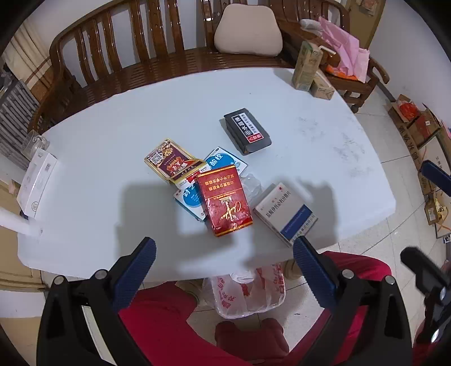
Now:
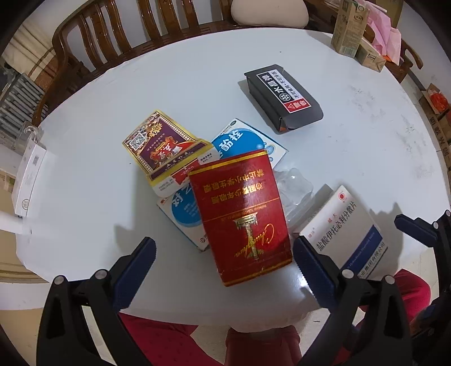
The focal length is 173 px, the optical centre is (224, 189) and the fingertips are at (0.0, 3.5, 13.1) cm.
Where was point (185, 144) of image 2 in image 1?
[189, 161]
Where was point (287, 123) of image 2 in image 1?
[248, 149]
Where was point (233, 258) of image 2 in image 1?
[220, 220]
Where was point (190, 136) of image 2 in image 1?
[191, 157]
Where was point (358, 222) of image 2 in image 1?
[293, 202]
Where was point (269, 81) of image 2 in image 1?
[239, 122]
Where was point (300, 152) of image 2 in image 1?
[256, 165]
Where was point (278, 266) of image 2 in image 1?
[245, 225]
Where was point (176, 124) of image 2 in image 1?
[181, 149]
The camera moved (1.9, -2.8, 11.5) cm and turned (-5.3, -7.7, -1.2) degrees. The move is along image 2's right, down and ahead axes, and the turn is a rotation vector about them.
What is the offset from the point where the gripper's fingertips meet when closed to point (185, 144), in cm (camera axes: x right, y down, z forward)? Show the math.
Match in image 1: (189, 161)
Lens distortion: small
Corrected for the turn = (189, 161) rotated by (5.3, 7.7, 1.2) degrees = (213, 144)
Shift in x = 213 − 185 = 28 px
Pixels from centre = 213 − 224 = -11 px
Depth = (focal length × move right − pixels from centre × move ahead) / shift = (173 × 1.9 − (-11) × 11.5) / 28 = (328.7 − (-126.5)) / 28 = 455.2 / 28 = 16.3 cm
Right of the camera ≈ -3.8 cm
Down from the camera ≈ -4.4 cm
From the fingertips = (right, down, depth) − fingertips = (-3.8, -4.4, 16.3) − (0.0, 3.5, 13.1) = (-3.8, -7.9, 3.2) cm
Between the fingers? no
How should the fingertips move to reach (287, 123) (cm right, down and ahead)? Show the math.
Match in image 1: (248, 149)
Lens distortion: too large to triangulate
Depth ≈ 14.6 cm
Right of the camera ≈ 6.0 cm
Down from the camera ≈ -6.2 cm
From the fingertips = (right, down, depth) − fingertips = (6.0, -6.2, 14.6) − (0.0, 3.5, 13.1) = (6.0, -9.7, 1.5) cm
Between the fingers? no
